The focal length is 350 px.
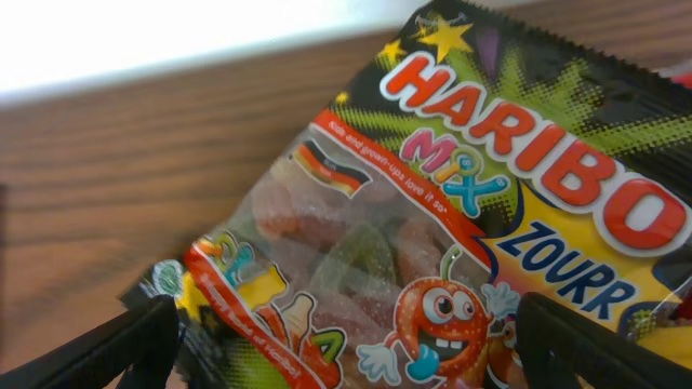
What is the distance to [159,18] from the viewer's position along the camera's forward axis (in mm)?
150

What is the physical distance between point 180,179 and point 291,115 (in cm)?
5.0

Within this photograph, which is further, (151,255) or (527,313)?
(151,255)

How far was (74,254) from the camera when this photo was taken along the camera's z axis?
134 mm

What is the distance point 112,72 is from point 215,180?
7.0 centimetres

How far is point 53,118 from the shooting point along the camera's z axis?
0.148m

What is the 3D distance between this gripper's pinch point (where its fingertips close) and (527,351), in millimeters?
47

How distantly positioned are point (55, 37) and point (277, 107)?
109mm

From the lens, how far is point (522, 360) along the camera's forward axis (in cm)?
9.0

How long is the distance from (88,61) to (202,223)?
0.092 m

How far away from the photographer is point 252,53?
5.70 inches

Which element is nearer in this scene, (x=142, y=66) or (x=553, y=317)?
(x=553, y=317)

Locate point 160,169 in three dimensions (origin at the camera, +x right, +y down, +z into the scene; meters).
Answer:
(-0.072, -0.009, 0.138)

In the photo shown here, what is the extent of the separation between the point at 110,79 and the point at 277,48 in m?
0.073

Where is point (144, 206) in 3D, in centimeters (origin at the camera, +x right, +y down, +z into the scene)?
(-7.7, 0.5, 13.5)

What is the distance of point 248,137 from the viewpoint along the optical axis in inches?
5.40

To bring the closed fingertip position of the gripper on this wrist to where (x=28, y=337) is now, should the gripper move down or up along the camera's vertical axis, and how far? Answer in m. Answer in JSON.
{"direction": "down", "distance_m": 0.019}

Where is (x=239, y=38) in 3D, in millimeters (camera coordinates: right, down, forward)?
(-43, -65, 146)

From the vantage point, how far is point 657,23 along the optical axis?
130mm

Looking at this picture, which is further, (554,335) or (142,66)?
(142,66)

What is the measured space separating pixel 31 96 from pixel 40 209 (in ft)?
0.170

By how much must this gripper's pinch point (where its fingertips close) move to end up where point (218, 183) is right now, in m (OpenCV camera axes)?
(-0.047, -0.039, 0.039)

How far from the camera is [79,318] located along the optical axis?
0.422 ft

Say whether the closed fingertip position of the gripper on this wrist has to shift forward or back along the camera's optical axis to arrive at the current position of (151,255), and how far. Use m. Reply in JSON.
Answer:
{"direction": "forward", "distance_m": 0.036}

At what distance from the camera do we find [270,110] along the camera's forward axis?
139mm
